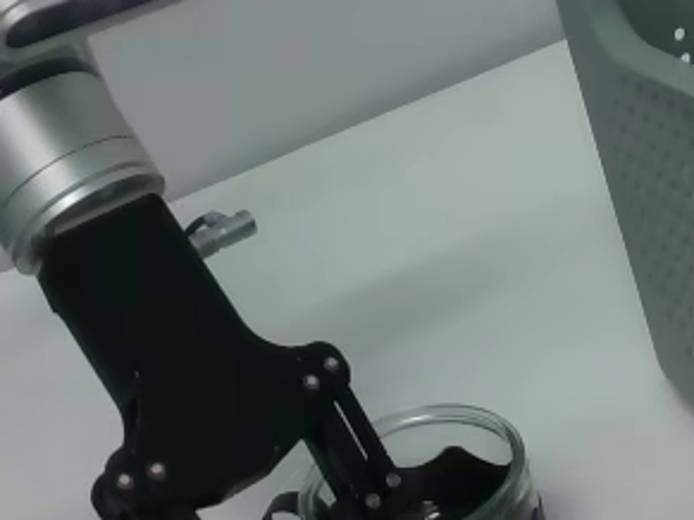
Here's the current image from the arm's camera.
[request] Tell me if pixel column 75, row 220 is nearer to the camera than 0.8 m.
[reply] yes
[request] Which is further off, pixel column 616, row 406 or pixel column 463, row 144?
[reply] pixel column 463, row 144
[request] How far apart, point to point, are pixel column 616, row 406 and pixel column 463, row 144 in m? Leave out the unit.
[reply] 0.287
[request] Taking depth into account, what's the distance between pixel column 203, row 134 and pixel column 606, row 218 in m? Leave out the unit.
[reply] 0.295
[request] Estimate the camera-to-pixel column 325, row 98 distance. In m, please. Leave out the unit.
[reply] 0.892
